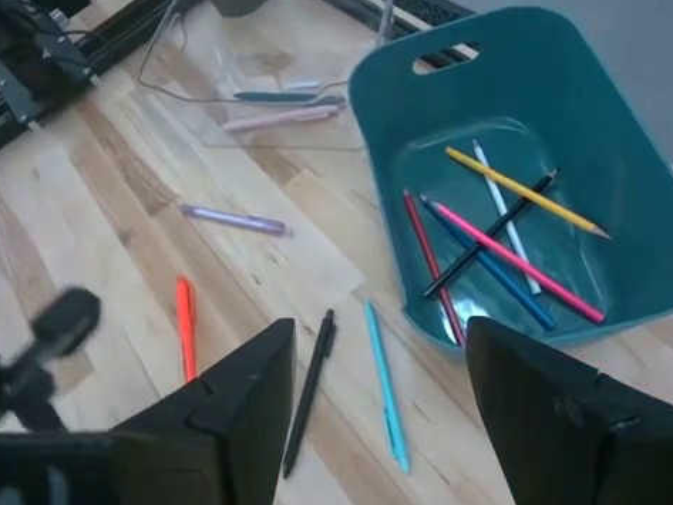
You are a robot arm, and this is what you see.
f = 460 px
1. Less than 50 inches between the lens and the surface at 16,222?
yes
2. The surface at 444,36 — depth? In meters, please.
0.394 meters
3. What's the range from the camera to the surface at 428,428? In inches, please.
14.4 inches
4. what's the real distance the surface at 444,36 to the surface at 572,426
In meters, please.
0.394 meters
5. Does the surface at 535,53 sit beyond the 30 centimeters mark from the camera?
yes
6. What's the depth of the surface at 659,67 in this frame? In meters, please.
1.456 meters
